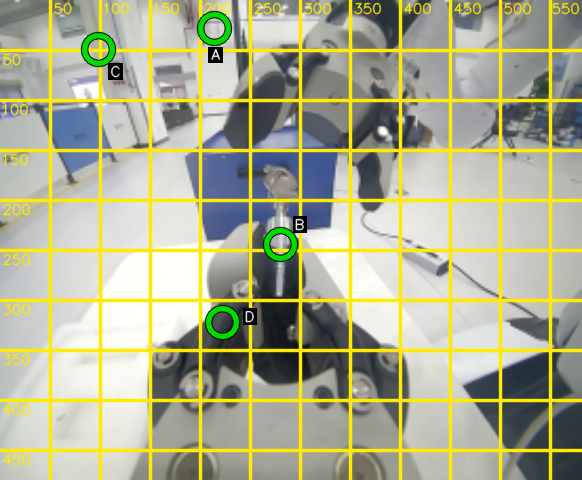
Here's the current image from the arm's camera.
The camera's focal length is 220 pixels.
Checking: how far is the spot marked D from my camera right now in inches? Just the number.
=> 3.1
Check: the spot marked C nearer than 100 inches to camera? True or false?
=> false
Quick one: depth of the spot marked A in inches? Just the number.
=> 203.9
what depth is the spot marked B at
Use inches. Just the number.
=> 4.8
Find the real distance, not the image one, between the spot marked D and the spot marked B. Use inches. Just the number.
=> 2.2
